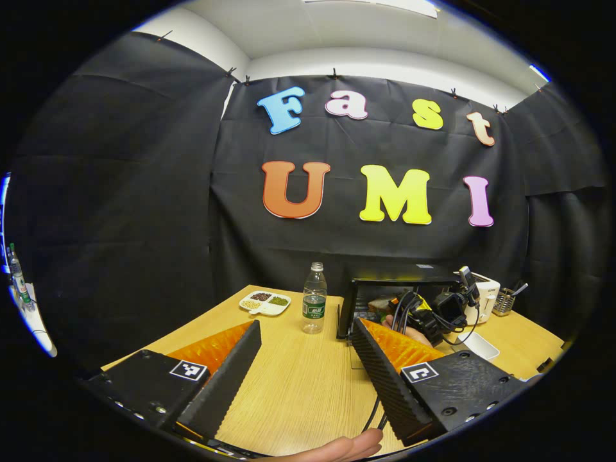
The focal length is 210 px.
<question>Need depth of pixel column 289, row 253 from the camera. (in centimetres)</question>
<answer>87.6</answer>
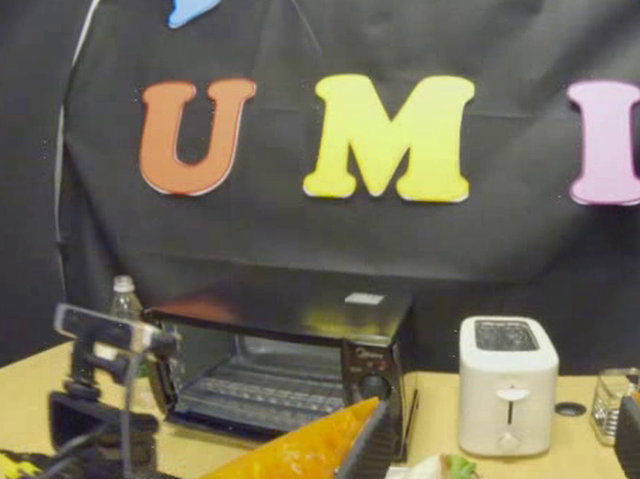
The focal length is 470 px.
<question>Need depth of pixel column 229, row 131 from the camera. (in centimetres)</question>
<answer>104.0</answer>
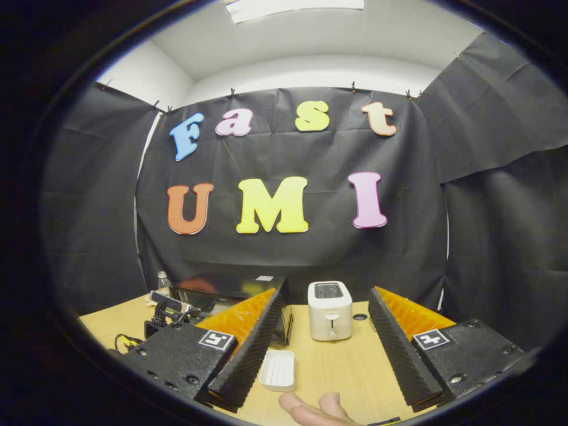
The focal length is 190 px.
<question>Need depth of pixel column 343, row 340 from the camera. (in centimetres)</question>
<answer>43.1</answer>
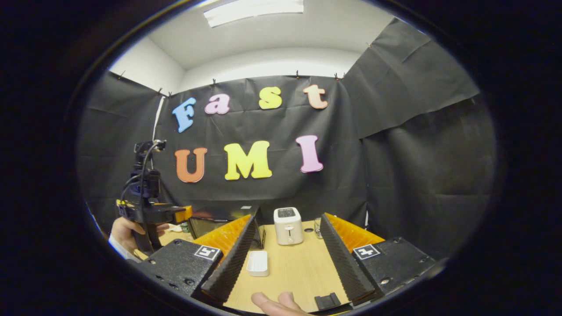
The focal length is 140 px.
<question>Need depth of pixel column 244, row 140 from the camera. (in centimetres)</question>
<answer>104.4</answer>
